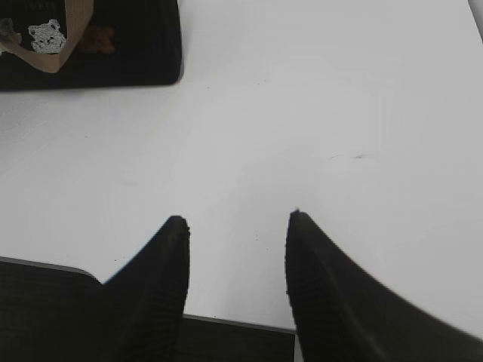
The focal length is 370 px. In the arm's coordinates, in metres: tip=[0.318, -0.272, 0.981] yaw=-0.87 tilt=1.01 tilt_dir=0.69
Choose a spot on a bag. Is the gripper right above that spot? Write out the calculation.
Bag: at (53, 41)
Where the gripper would land: (231, 344)
Offset right in the picture ≈ -0.185 m
Offset up in the picture ≈ 0.277 m
Picture right, in the arm's axes = (cos(yaw), sin(yaw)) = (cos(-0.87), sin(-0.87)) = (0.645, -0.764)
Picture up, in the arm's axes = (-sin(yaw), cos(yaw)) = (0.764, 0.645)
Move = offset right × picture right + offset up × picture up = -0.185 × (0.645, -0.764) + 0.277 × (0.764, 0.645) = (0.092, 0.320) m
Goal = tip + move = (0.318, -0.272) + (0.092, 0.320) = (0.410, 0.048) m
Distance to move = √(0.092² + 0.320²) = 0.333 m
Lined up (within 0.02 m)? 0.333 ≥ 0.02, so no
